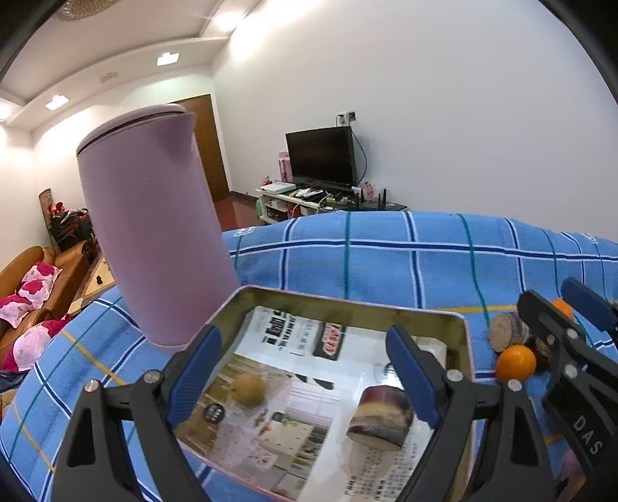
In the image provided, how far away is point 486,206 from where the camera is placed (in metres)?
0.98

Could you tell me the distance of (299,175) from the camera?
81.08 inches

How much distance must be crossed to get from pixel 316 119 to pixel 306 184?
59.9 centimetres

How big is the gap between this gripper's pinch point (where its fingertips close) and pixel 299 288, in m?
0.14

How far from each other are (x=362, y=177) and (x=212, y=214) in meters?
1.65

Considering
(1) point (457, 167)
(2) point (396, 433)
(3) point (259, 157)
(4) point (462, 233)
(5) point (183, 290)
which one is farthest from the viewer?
(3) point (259, 157)

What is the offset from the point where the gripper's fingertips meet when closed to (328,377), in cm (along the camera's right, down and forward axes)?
(2.1, 5.6, 4.3)

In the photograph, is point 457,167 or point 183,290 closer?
point 183,290

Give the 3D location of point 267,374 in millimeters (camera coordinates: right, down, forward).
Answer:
(-29, 93, 182)

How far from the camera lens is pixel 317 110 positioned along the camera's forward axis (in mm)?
1713

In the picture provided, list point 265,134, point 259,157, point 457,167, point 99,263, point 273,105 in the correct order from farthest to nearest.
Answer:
point 259,157 → point 265,134 → point 273,105 → point 99,263 → point 457,167

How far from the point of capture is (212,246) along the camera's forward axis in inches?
8.60

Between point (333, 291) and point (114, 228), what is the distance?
0.741 feet

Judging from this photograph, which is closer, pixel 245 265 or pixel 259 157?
pixel 245 265

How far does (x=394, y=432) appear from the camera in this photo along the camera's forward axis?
99 millimetres

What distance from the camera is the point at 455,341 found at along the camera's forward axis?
153 millimetres

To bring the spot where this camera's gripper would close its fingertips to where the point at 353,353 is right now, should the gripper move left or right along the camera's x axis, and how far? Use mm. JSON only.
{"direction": "right", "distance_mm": 44}

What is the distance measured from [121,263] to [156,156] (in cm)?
9.8

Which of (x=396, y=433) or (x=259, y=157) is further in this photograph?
(x=259, y=157)

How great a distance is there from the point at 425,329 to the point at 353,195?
4.899 ft

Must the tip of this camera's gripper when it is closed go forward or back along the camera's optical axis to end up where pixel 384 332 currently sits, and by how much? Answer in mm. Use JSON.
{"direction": "forward", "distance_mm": 61}

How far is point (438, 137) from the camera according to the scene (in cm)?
104.7

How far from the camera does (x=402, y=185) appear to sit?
55.49 inches

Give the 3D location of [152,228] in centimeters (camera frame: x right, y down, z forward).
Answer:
(-12.0, -2.9, 16.1)

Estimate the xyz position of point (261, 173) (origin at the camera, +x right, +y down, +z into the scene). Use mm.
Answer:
(-539, -1206, 2955)

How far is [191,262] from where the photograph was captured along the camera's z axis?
0.19m

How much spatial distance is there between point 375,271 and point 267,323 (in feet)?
0.42
